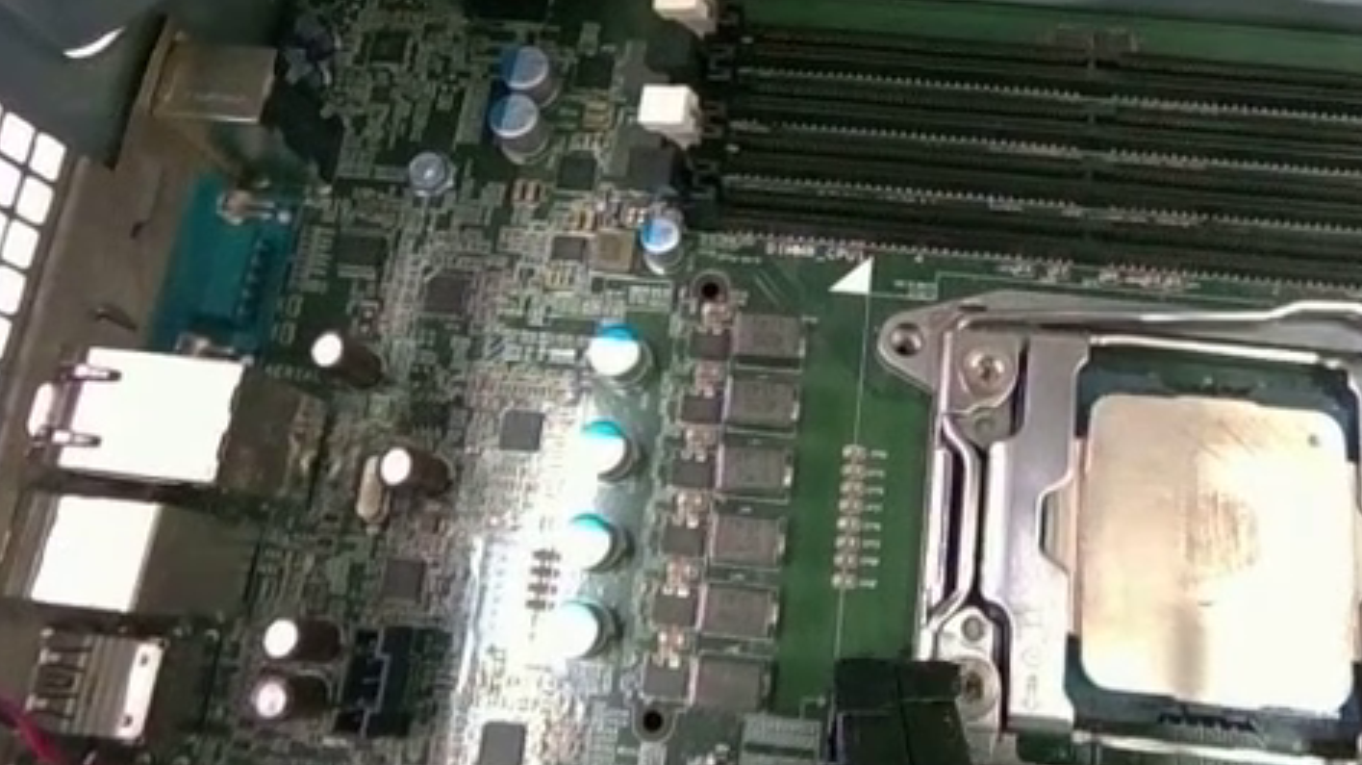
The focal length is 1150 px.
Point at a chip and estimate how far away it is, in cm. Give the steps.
Pixel: (748, 541)
Endpoints: (711, 541), (783, 541)
Size in pixels = 783 - 711 = 72 px
Real size ≈ 1.1 cm
Distance = focal length × real size / size in pixels = 1150 × 1.1 / 72 = 17.6 cm
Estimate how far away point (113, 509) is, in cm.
14.9
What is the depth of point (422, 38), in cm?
20.0
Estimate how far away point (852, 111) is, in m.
0.19
